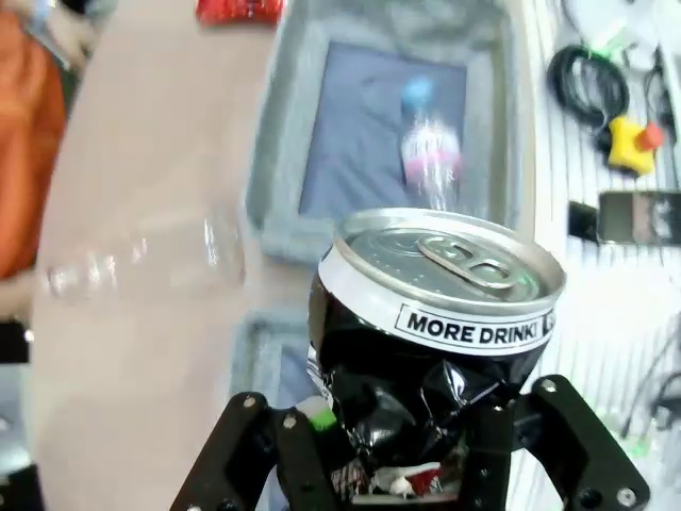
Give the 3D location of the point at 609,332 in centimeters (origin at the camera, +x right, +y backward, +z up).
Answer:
(42.2, -49.7, -11.2)

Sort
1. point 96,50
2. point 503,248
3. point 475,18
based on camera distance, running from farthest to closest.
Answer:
point 96,50
point 475,18
point 503,248

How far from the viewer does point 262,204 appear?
0.314 m

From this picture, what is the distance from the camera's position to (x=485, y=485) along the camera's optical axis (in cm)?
7.2

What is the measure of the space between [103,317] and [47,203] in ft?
0.598

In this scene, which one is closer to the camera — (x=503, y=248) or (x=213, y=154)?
(x=503, y=248)

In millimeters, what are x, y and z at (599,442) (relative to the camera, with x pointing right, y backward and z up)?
(69, -78, -48)

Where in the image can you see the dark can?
[436, 309]

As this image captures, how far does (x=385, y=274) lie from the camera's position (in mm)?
100

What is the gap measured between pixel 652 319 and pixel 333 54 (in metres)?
0.637

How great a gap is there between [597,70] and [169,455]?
34.00 inches

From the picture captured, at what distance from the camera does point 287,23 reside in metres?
0.313

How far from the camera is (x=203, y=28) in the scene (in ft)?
1.362

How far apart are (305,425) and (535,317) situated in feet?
0.231

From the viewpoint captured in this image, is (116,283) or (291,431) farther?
(116,283)

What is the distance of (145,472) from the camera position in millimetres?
367

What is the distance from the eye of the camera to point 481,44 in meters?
0.367

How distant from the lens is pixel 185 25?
41.7cm
